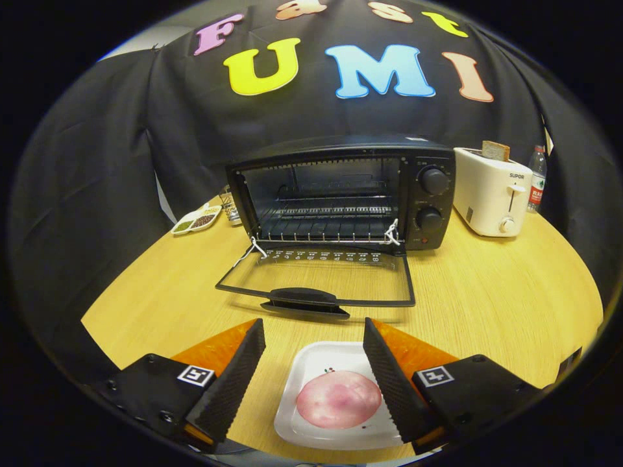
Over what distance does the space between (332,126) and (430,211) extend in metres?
0.510

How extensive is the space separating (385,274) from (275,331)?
17.6cm

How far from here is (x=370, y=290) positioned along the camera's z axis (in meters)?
0.264

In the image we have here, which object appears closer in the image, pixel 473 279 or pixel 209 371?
pixel 209 371

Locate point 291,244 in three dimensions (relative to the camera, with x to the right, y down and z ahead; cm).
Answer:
(-3.2, 2.1, 33.1)

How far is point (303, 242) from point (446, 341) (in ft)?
0.856

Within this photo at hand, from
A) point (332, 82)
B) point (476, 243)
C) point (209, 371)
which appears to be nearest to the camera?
point (209, 371)

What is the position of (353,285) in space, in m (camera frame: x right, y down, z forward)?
(0.057, 0.083, 0.277)

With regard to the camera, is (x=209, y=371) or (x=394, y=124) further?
(x=394, y=124)

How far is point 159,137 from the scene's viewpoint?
0.620 m

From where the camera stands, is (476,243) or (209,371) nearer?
(209,371)

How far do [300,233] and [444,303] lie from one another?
0.249 meters

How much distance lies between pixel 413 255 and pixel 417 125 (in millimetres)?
538

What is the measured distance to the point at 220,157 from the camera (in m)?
0.710

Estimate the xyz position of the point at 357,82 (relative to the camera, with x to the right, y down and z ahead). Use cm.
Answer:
(14.2, -56.2, 48.6)

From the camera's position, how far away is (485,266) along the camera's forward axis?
0.245 metres

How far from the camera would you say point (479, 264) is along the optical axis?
25.2 centimetres

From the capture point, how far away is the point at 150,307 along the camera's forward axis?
26.5 centimetres

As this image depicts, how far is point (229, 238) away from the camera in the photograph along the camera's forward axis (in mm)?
451

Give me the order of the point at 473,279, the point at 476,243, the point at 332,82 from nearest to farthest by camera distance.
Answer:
the point at 473,279
the point at 476,243
the point at 332,82

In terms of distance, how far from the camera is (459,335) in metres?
0.168

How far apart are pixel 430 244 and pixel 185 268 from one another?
459mm

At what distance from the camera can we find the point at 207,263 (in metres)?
0.377
